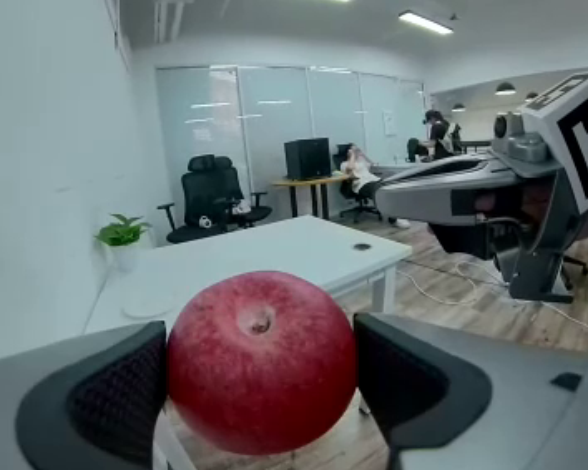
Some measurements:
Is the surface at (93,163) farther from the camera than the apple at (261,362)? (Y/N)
Y
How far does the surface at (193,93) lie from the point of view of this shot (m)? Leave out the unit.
2.736
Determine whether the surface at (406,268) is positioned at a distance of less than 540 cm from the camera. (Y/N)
Y
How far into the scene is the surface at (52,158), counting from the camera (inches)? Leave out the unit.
16.0
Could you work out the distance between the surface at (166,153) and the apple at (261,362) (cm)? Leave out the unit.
331.1
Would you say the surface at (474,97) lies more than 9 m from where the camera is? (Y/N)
N
